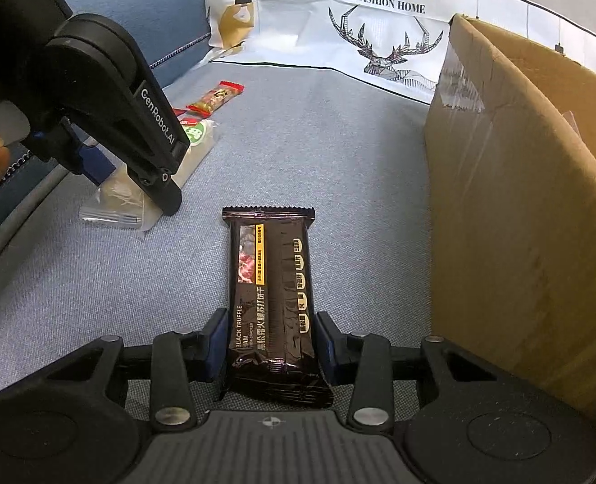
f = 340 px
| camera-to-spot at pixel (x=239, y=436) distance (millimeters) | 52 |
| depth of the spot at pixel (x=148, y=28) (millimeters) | 311 |
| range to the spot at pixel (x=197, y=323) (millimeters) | 165 |
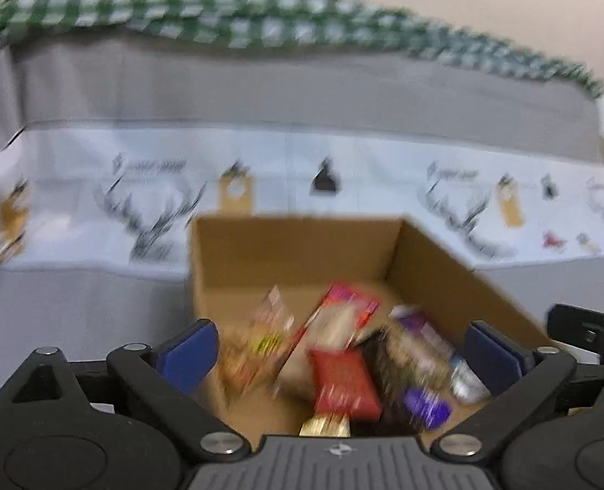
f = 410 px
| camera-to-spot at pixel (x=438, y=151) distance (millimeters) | 820 |
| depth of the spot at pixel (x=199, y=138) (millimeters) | 674 |
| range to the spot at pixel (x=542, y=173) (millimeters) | 913 |
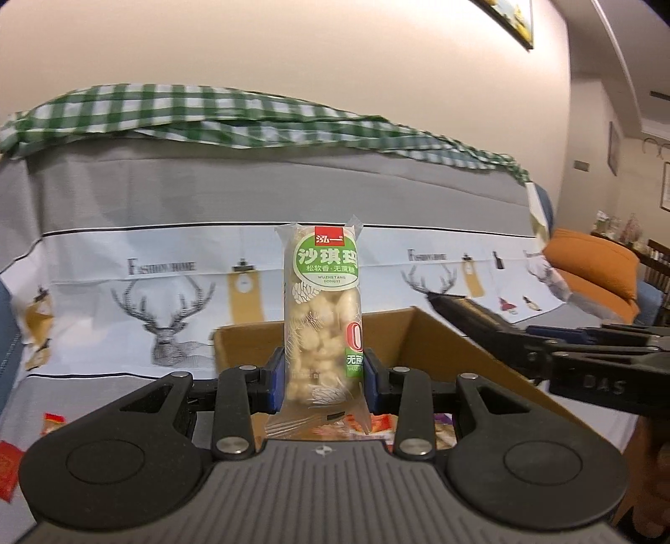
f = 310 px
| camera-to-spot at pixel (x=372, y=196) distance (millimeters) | 697 |
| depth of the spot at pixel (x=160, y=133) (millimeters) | 444 |
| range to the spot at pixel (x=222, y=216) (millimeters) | 546 |
